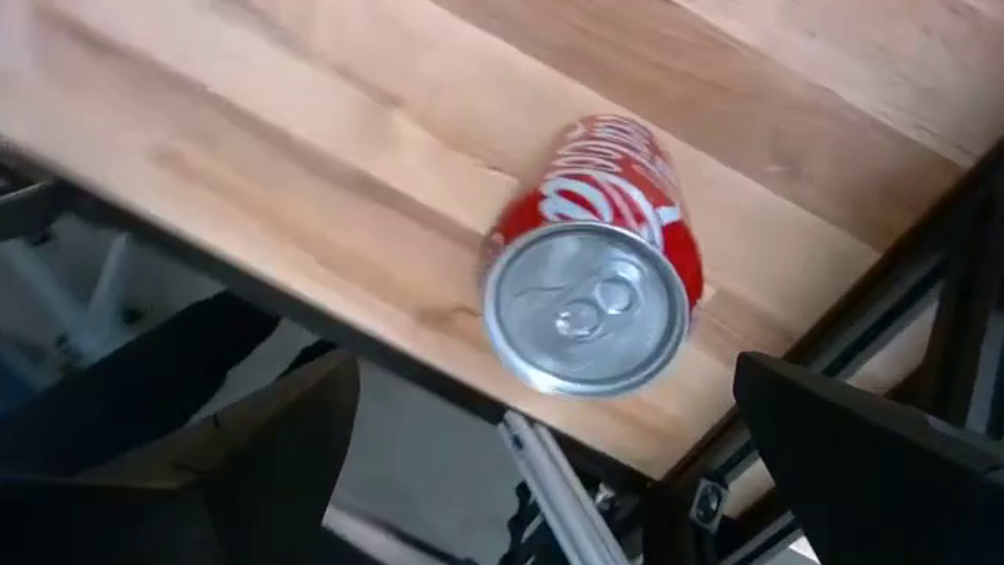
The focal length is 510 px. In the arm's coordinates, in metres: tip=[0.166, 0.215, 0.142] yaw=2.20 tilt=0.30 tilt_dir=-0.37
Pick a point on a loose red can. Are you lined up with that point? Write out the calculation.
Loose red can: at (593, 298)
Where the gripper would land: (575, 313)
Error right in the picture ≈ 0.004 m
Error up in the picture ≈ 0.003 m
Picture right, in the arm's axes = (cos(yaw), sin(yaw)) = (cos(2.20), sin(2.20)) = (-0.589, 0.808)
Picture up, in the arm's axes = (-sin(yaw), cos(yaw)) = (-0.808, -0.589)
Move = error right × picture right + error up × picture up = 0.004 × (-0.589, 0.808) + 0.003 × (-0.808, -0.589) = (-0.005, 0.001) m
New position = tip + move = (0.166, 0.215) + (-0.005, 0.001) = (0.161, 0.216) m
Length of the move = √((-0.005)² + 0.001²) = 0.005 m
Lined up (within 0.02 m)? 0.005 < 0.02, so yes
